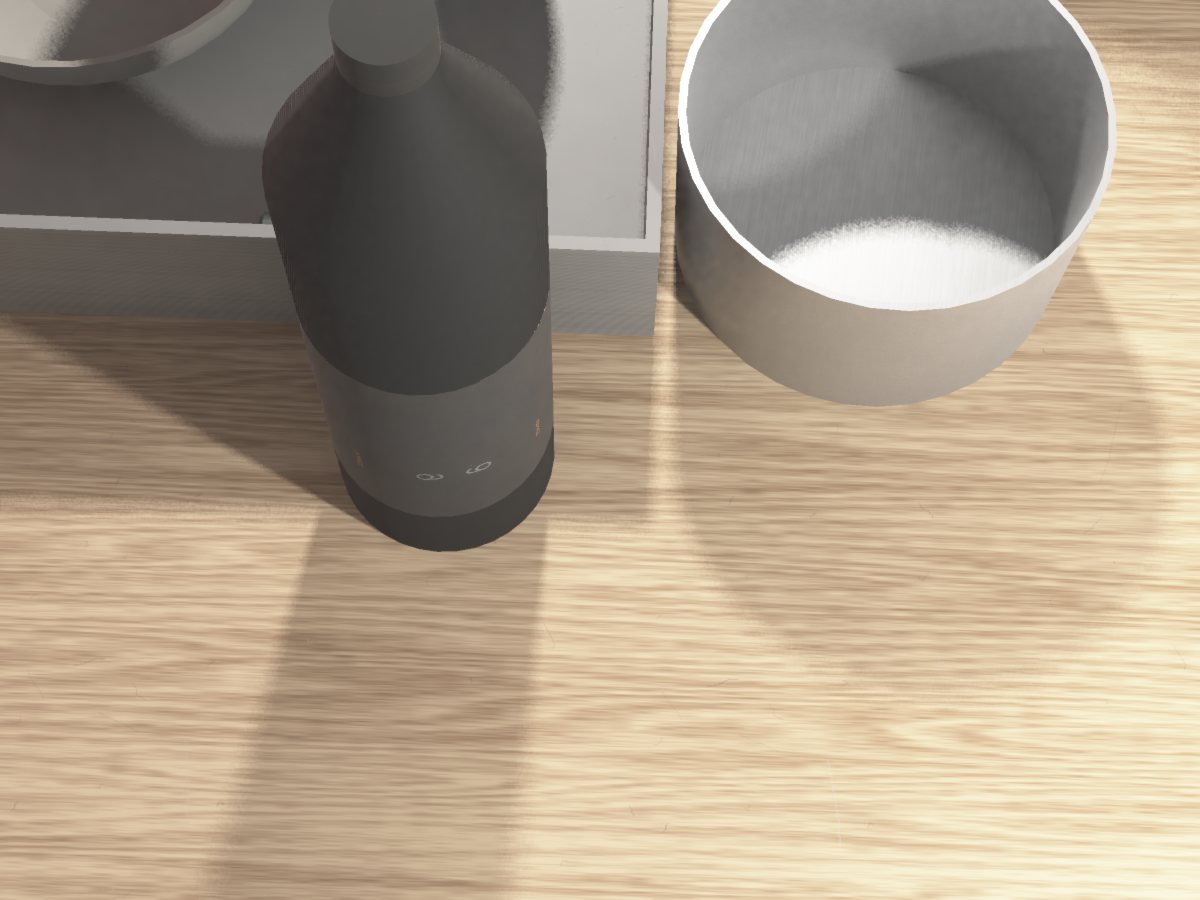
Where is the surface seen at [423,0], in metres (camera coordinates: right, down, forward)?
(-0.049, -0.124, 0.589)

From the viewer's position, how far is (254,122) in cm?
92.9

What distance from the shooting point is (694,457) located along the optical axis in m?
0.874

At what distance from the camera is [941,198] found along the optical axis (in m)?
0.917

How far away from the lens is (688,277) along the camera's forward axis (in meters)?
0.892

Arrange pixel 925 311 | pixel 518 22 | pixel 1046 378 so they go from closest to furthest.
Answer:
pixel 925 311
pixel 1046 378
pixel 518 22

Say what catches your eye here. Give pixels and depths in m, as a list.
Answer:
- pot (885, 185): 0.919 m

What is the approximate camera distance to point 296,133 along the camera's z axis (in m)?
0.633

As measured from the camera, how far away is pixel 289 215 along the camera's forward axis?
644mm

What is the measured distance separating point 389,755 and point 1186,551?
1.079 feet

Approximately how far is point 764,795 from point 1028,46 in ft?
1.066

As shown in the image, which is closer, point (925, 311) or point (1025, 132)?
point (925, 311)

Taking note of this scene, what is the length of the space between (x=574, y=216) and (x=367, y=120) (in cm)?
31.2

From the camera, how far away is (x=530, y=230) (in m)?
0.657

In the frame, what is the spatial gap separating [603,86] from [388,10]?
35.7cm

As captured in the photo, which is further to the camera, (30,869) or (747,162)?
(747,162)

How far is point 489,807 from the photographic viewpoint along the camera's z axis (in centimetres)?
81.8

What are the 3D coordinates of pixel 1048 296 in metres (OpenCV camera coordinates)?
(0.181, -0.062, 0.860)
